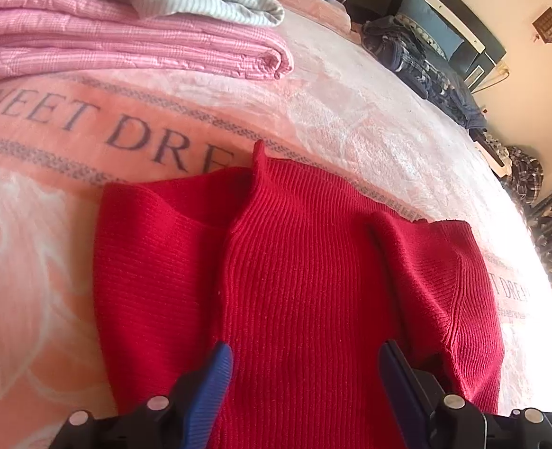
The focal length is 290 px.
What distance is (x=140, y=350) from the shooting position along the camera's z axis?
125 mm

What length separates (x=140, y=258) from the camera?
14.9cm

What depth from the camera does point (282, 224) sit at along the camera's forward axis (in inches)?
8.12

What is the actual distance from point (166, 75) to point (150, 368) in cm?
28.6

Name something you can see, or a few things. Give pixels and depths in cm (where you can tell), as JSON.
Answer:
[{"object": "pink blanket", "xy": [21, 279]}, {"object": "folded red sweater", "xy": [305, 316], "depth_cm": 16.9}]

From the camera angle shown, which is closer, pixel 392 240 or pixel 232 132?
pixel 392 240

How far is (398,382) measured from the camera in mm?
79

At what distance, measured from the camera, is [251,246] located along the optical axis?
7.08 inches

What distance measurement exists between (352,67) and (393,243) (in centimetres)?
59.8

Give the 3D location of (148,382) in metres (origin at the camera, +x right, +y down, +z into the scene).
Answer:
(-0.064, 0.073, 0.115)

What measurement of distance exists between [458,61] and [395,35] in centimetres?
69.7

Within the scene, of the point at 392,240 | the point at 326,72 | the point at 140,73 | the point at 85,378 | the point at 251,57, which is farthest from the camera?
the point at 326,72

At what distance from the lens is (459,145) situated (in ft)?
2.62

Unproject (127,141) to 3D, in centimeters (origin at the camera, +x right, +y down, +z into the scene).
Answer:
(-11.6, -6.8, 20.0)

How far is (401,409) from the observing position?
0.07 m

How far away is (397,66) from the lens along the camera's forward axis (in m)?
0.90

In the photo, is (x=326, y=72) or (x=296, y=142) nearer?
(x=296, y=142)
